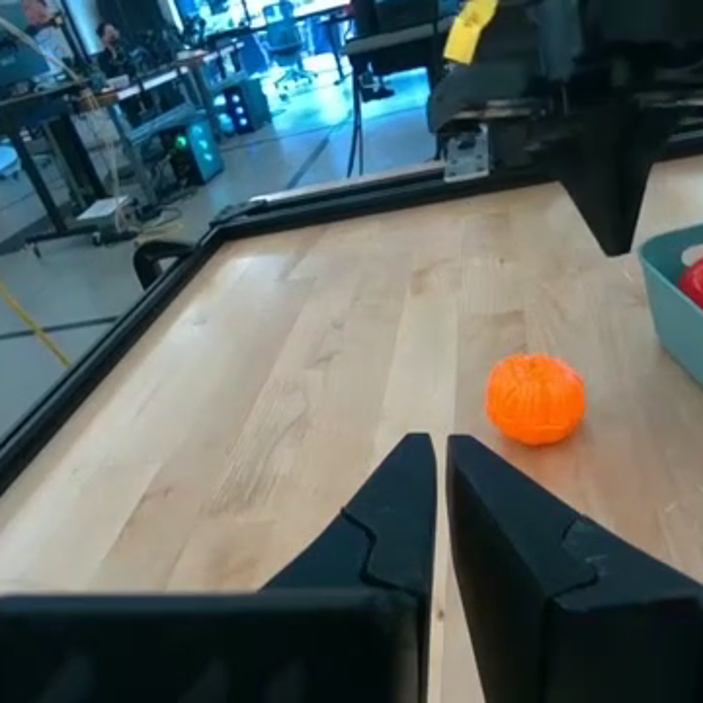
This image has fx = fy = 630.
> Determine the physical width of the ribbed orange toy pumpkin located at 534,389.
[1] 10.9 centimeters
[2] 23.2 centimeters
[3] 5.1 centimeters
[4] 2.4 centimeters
3
